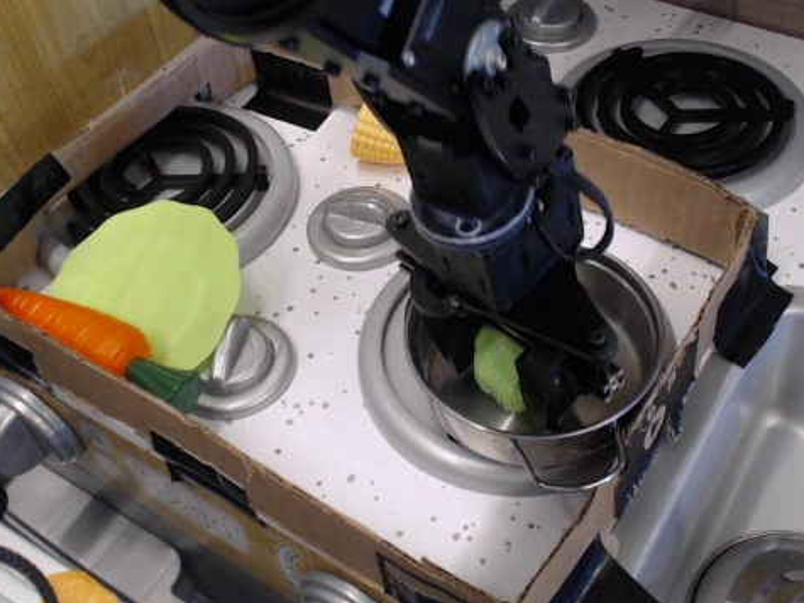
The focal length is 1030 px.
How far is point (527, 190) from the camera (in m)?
0.32
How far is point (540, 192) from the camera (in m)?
0.33
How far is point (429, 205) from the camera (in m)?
0.32
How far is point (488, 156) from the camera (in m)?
0.29
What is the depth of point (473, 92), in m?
0.26
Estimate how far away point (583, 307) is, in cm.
34.3
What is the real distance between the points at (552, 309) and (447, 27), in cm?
12.5
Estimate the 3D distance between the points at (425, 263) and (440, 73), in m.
0.12
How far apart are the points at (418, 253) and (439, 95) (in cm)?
11.8
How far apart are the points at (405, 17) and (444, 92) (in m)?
0.03
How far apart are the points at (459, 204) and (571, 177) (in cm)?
4.7
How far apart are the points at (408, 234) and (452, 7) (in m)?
0.14
